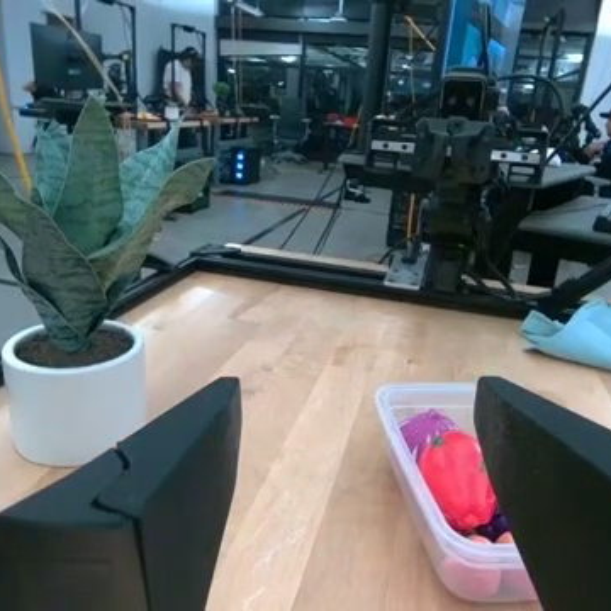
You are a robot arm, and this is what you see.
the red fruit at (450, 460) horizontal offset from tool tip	Right by 7.1 centimeters.
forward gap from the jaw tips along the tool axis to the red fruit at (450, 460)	18.1 centimeters.
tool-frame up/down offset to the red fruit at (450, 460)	Down by 14.1 centimeters.
